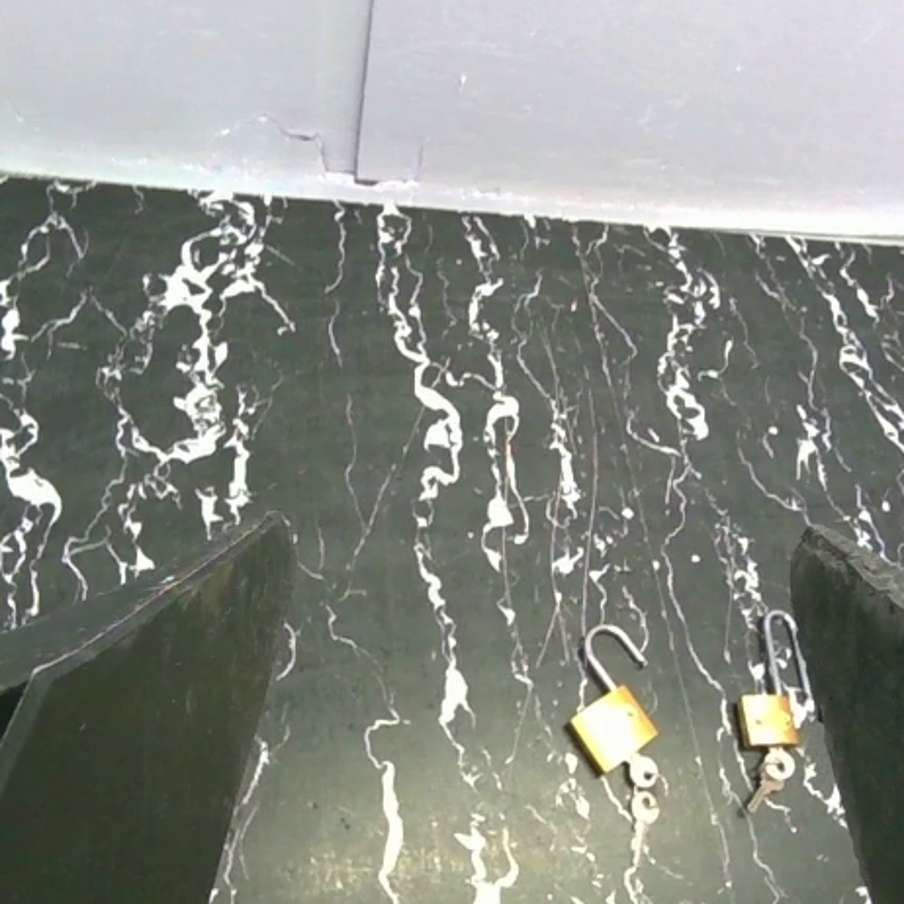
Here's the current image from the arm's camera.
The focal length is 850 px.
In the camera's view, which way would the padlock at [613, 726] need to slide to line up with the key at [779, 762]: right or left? right
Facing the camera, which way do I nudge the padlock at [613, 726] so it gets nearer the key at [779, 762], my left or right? left
